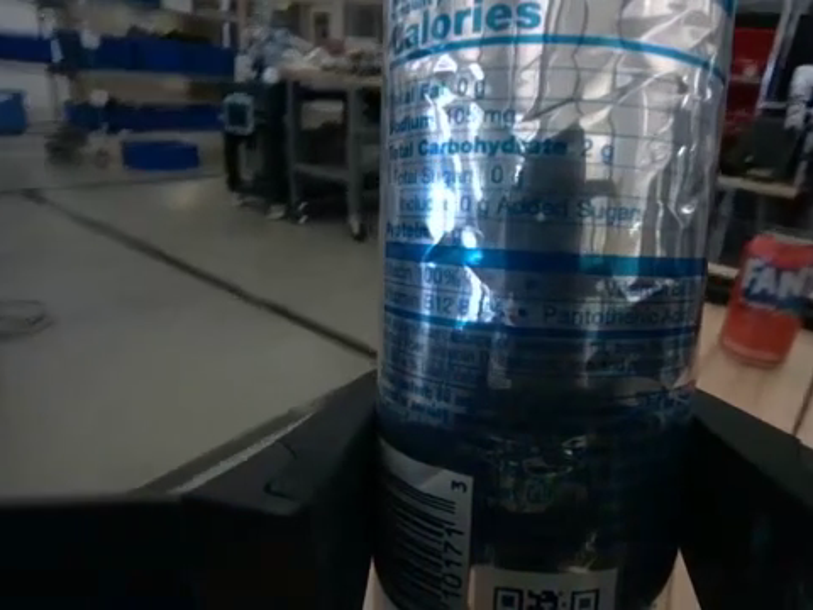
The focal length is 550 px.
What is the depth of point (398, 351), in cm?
7.5
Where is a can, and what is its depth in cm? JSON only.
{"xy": [779, 261], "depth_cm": 48.2}
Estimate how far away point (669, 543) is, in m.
0.079
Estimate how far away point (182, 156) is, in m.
4.324
